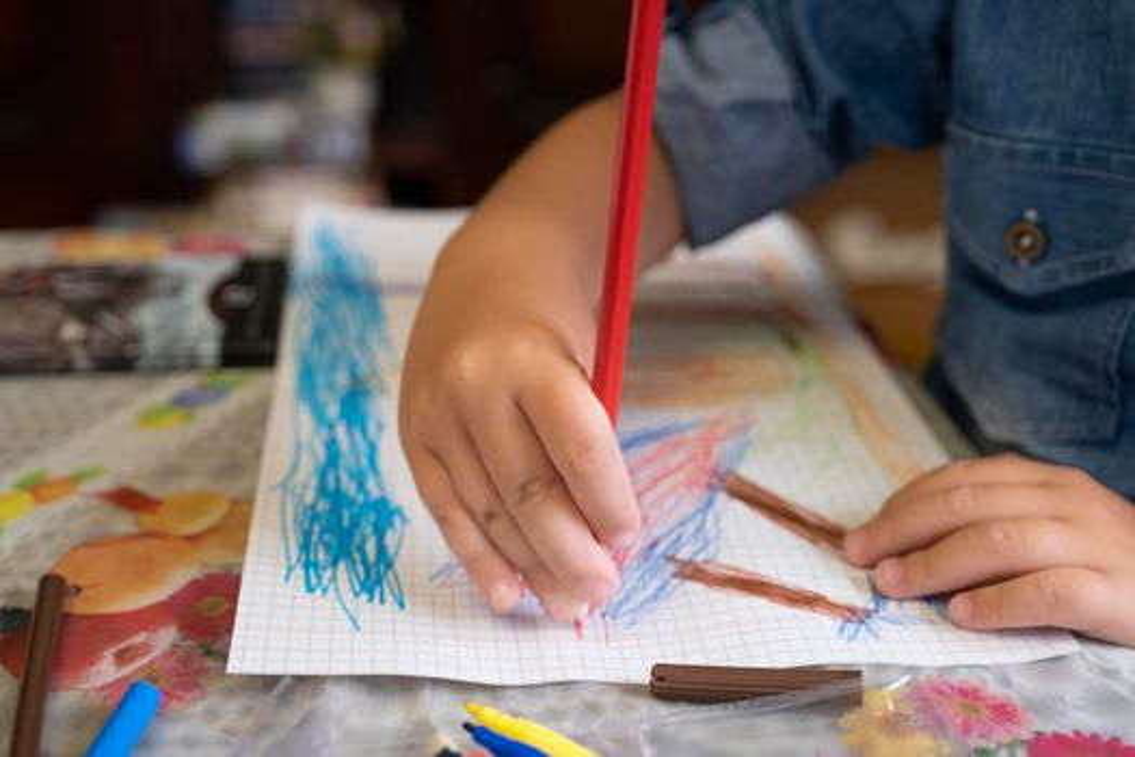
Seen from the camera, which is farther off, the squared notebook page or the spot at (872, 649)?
squared notebook page

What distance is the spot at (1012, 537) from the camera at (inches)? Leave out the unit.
17.1

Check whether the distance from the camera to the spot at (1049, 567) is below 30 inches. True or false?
True.

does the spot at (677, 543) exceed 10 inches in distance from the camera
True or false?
True.

